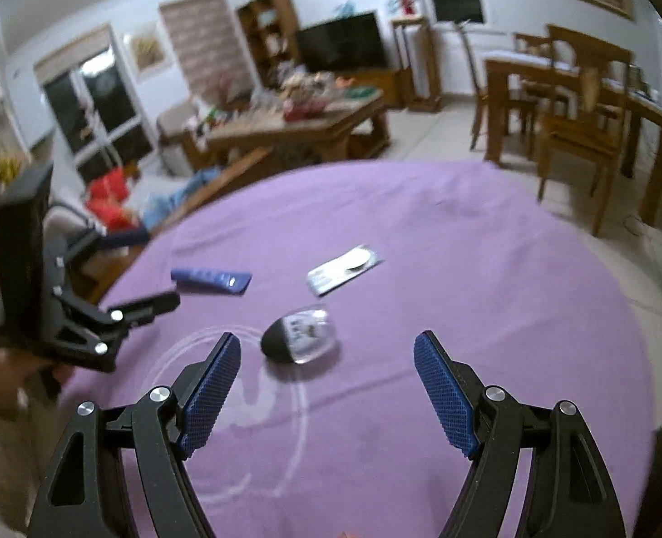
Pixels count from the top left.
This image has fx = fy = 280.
* **pixel of the flat silvery foil sachet:** (345, 268)
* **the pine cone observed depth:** Not in frame
